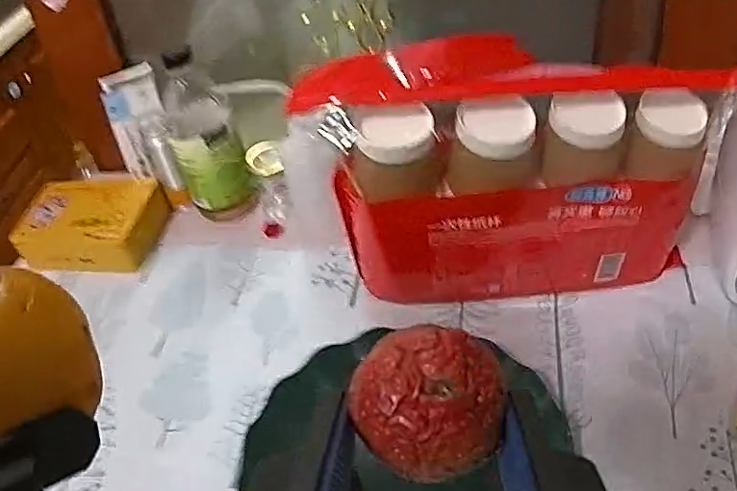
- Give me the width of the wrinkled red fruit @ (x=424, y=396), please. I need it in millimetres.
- Approximately 29 millimeters
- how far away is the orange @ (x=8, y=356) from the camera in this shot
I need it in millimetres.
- Approximately 117 millimeters
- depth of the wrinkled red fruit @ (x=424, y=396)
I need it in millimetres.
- Approximately 103 millimeters
